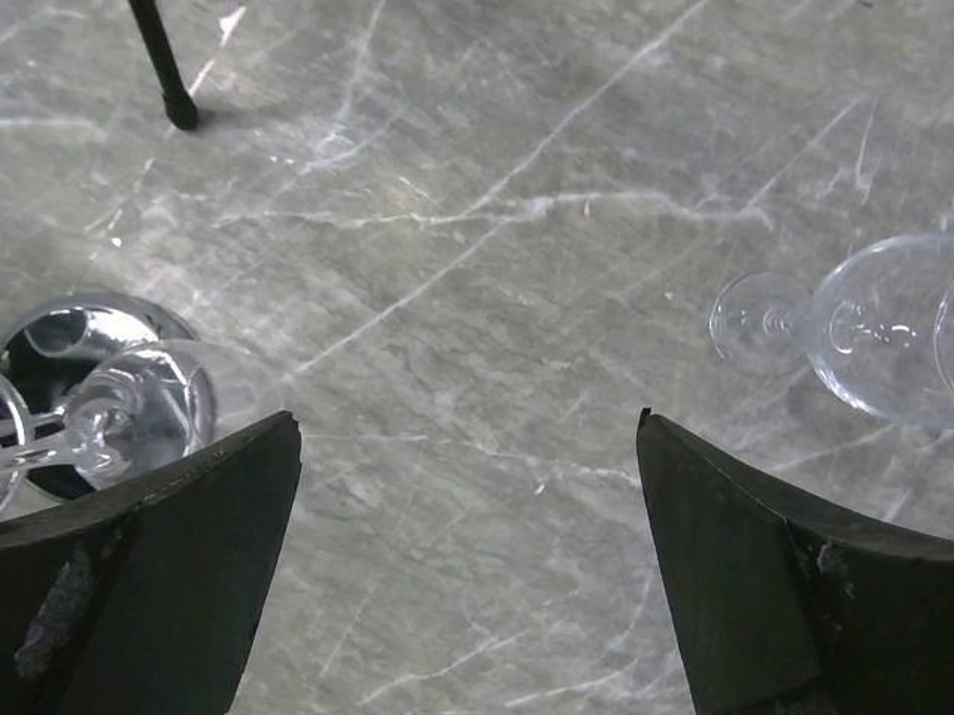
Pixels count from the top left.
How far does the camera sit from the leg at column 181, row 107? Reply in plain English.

I'd say 14.2 inches.

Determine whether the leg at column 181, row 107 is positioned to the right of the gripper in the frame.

nope

